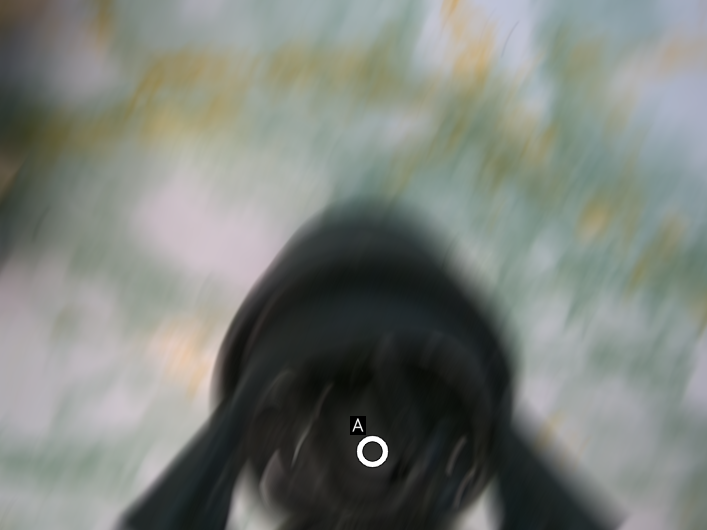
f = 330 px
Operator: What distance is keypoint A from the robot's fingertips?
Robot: 15 mm
